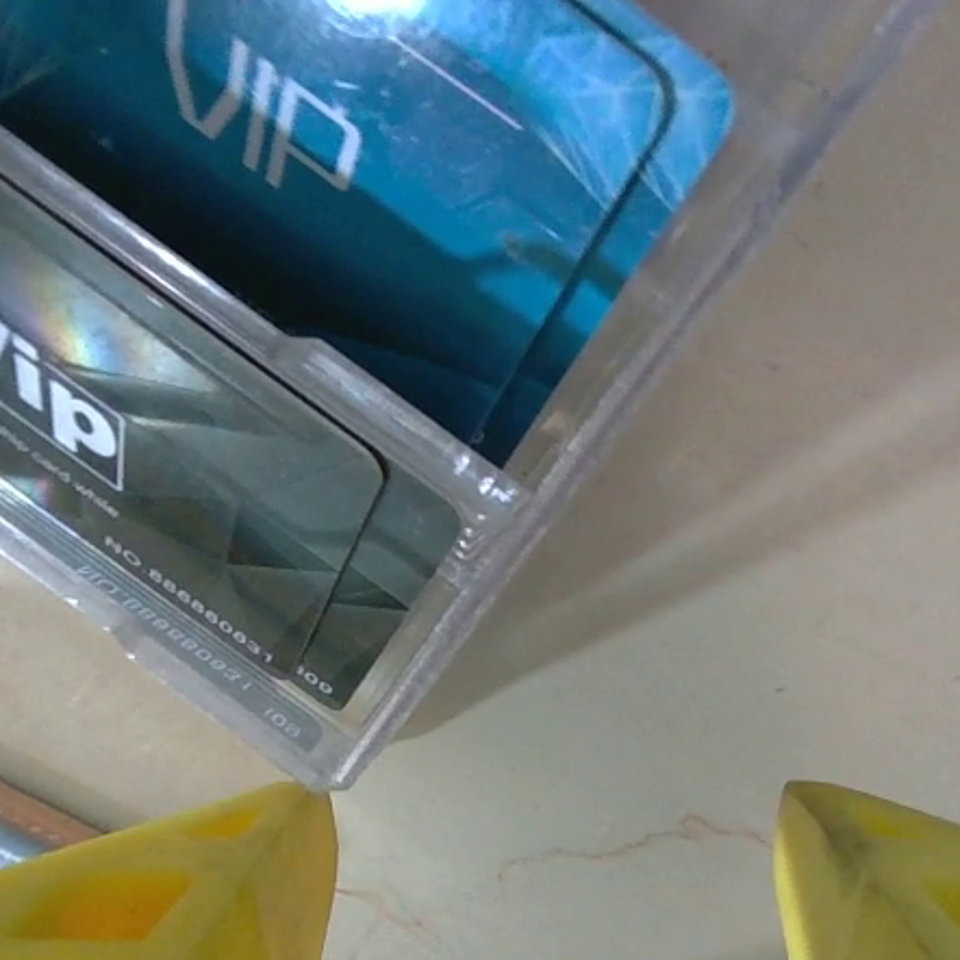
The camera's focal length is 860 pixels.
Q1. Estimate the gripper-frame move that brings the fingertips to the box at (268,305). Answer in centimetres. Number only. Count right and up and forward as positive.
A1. [-3, 5, 1]

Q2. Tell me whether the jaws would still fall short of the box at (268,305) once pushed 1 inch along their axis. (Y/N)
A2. N.

